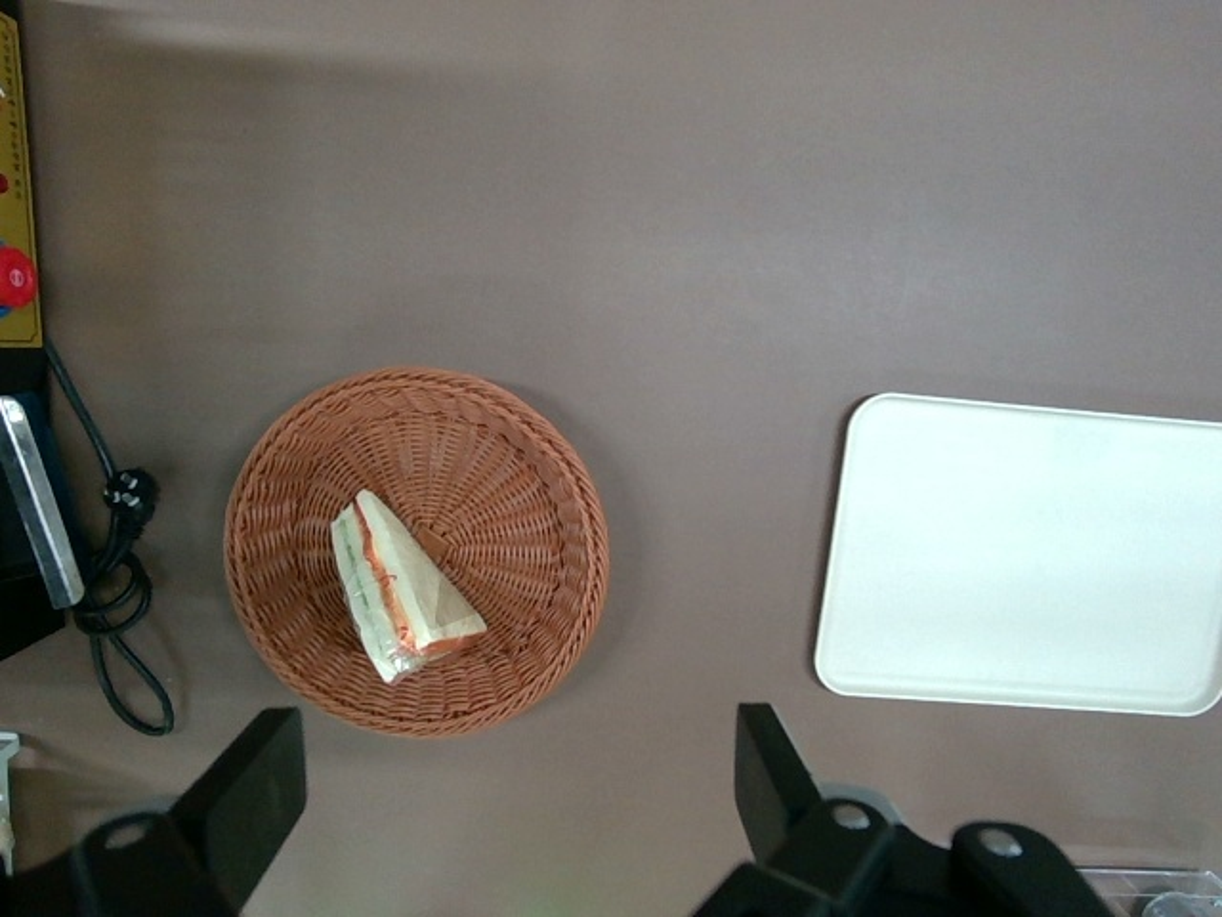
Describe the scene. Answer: A wrapped sandwich sits in a round wicker basket on a grey-brown surface, with an empty white tray to the right. On the left is part of a machine with a yellow panel and a red knob or button, beside a coiled black power cord. Two black gripper fingers reach in from the bottom.
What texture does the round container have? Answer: Woven wicker
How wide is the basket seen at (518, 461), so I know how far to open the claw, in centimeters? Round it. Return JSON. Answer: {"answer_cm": 29}
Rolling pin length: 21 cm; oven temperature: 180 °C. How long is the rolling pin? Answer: 21 cm
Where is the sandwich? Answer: In the wicker basket
